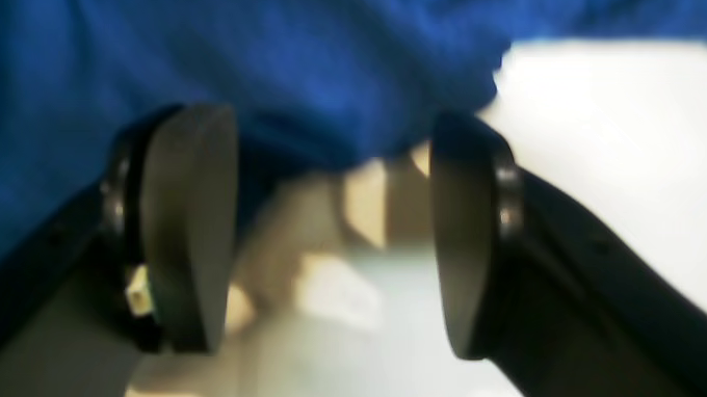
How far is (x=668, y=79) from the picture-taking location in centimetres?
16.5

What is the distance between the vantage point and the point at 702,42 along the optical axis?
0.162 metres

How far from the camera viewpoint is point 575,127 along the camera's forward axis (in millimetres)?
167

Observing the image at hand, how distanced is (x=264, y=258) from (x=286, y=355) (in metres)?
0.035

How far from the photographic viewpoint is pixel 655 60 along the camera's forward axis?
0.163 meters

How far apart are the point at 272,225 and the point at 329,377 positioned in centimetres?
5.6

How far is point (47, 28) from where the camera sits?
14.4cm

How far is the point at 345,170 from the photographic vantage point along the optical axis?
0.535ft

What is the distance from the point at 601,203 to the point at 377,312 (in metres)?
0.075

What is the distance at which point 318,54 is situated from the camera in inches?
5.78

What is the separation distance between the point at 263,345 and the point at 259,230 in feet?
0.128

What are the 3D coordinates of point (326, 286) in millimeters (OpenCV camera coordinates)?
(-8, 27, 175)

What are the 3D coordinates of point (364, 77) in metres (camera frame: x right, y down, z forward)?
(0.003, -0.032, 0.150)

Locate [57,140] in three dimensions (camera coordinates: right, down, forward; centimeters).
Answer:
(-7.9, -1.5, 14.8)

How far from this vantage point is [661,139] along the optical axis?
0.171 metres

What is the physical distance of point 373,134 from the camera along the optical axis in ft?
0.509

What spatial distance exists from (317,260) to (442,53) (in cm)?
7.0

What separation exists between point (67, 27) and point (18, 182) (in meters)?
0.043
